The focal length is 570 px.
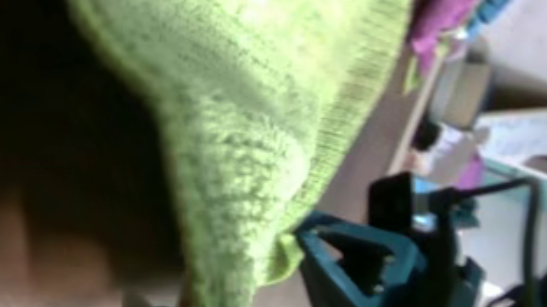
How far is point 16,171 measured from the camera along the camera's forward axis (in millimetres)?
96

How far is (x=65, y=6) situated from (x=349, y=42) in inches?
6.17

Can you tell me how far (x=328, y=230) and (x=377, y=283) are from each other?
0.04 meters

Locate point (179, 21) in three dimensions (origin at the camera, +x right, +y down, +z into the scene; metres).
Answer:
(-0.019, -0.026, 0.112)

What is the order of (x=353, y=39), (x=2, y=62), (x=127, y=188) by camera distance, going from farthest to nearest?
(x=353, y=39) → (x=127, y=188) → (x=2, y=62)

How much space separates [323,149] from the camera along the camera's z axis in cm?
22.7

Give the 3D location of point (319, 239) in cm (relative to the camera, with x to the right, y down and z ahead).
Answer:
(2.5, 5.0, 34.5)

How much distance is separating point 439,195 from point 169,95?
33.1 centimetres

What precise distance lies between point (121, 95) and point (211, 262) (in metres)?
0.06

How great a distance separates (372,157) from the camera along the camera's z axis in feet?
2.39

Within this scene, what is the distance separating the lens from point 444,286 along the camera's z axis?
33.4 cm

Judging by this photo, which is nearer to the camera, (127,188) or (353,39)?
(127,188)

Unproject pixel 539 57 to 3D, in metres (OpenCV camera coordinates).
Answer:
(0.576, -0.215, 1.353)

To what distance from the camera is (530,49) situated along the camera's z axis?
1.34 metres

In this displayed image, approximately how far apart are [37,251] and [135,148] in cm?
3.5

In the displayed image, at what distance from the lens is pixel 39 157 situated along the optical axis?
0.10m

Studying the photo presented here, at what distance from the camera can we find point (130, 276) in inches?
6.48

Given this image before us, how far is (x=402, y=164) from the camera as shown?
4.349 ft

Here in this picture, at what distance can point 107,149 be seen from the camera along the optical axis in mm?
124

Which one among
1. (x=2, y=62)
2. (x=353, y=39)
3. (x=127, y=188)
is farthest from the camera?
(x=353, y=39)

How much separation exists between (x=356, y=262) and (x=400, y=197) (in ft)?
0.21

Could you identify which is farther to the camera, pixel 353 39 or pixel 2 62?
pixel 353 39
